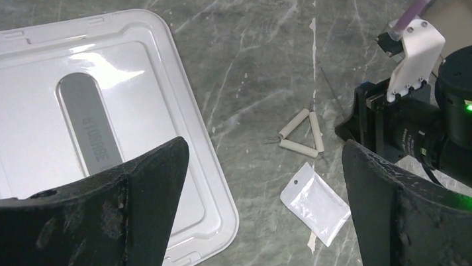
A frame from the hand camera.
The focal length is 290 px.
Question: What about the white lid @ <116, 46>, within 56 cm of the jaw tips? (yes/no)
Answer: Yes.

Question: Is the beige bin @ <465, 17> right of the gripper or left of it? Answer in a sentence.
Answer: For the beige bin, it's right.

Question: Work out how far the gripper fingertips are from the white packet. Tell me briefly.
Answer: Roughly 24.3 cm.

